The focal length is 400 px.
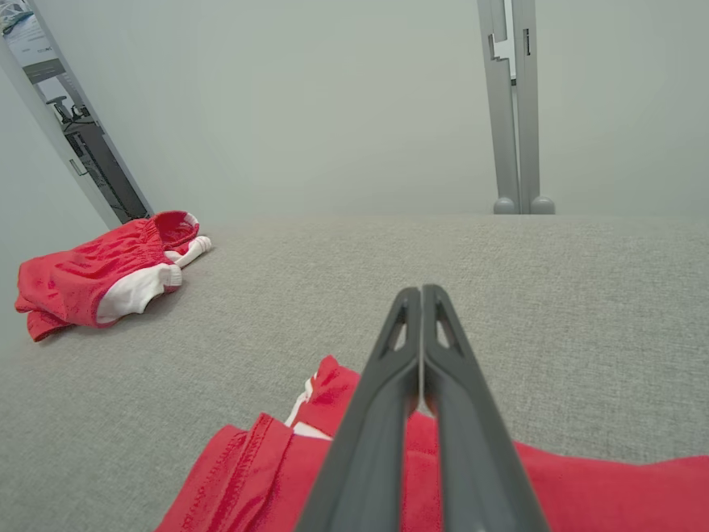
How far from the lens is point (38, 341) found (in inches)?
16.53

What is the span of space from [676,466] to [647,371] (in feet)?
0.226

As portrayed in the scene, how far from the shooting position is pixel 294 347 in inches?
11.41

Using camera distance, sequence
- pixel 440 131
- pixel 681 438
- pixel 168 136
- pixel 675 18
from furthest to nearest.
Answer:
pixel 168 136 → pixel 440 131 → pixel 675 18 → pixel 681 438

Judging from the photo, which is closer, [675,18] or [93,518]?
[93,518]

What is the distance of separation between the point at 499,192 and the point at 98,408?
2.057 ft

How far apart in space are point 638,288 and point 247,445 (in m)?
0.248

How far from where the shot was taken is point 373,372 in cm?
7.7

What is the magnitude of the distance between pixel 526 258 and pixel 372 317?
0.130 metres

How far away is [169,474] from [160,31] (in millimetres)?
873

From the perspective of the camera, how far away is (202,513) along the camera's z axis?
0.565 ft

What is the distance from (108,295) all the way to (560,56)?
0.619 m

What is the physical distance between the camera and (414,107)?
0.674m

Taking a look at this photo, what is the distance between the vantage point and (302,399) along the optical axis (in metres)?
0.240

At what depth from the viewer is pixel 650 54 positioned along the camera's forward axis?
1.546 feet

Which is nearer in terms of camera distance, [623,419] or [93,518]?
[623,419]

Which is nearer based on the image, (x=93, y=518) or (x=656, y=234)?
(x=93, y=518)

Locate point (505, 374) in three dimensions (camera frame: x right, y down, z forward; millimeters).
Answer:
(84, 60, 213)

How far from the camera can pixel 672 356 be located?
0.620 feet

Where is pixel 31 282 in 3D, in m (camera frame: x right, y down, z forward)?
(-0.316, 0.017, 0.424)

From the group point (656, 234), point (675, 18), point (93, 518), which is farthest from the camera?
point (675, 18)

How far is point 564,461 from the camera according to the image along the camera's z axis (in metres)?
0.145

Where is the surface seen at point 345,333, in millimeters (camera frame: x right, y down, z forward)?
(-6, 48, 284)
